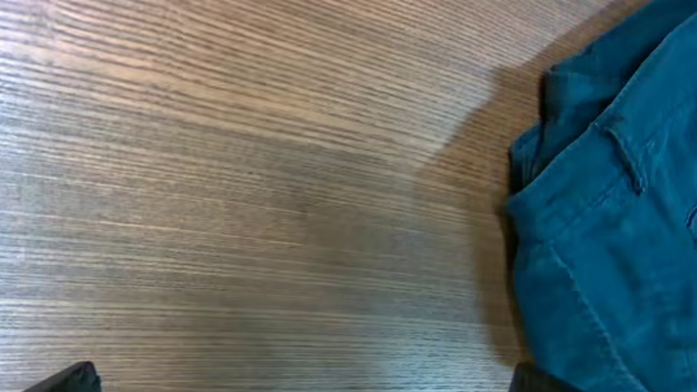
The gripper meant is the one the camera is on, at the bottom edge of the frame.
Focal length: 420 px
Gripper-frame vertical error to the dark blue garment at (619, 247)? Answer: down 5.2 cm
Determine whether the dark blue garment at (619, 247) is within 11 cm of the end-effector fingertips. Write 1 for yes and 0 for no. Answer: 0
